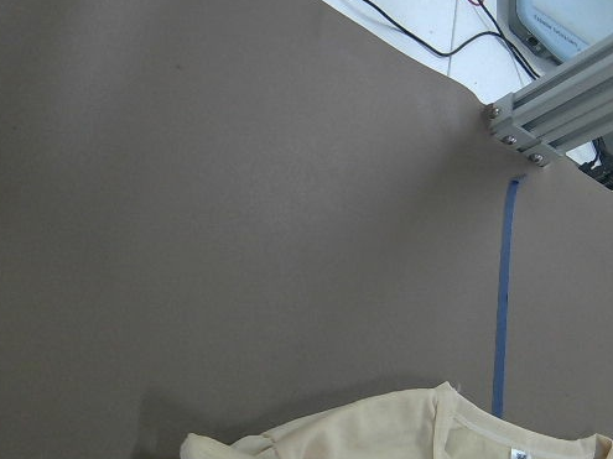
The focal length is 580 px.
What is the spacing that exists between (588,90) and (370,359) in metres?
0.25

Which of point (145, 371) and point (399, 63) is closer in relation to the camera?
point (145, 371)

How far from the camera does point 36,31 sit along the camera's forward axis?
1.002 feet

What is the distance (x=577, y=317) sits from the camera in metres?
0.47

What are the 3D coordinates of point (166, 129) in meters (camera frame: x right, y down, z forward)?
(-0.080, -0.057, 0.328)

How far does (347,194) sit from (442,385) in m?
0.14

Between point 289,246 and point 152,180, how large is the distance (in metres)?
0.09

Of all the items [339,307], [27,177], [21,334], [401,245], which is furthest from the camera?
[401,245]

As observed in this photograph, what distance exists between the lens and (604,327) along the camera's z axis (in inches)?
19.23

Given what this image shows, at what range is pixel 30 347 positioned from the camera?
0.845 feet

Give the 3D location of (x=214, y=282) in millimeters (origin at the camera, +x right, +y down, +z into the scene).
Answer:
(-50, 29, 315)

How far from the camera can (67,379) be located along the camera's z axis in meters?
0.26

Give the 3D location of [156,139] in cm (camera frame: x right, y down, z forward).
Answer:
(-8.4, -5.1, 32.3)

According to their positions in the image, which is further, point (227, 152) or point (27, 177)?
point (227, 152)

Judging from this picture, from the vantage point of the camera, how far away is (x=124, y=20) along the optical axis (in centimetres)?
33.6

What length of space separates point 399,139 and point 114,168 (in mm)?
212

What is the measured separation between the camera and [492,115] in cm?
47.7

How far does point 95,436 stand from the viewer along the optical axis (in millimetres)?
261

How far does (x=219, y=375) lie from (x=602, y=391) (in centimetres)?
32.9

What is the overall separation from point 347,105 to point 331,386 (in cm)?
19.4

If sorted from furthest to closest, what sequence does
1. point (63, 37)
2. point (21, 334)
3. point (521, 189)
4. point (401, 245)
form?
point (521, 189)
point (401, 245)
point (63, 37)
point (21, 334)

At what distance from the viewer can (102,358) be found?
10.72 inches

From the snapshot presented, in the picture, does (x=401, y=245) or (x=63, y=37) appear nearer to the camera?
(x=63, y=37)
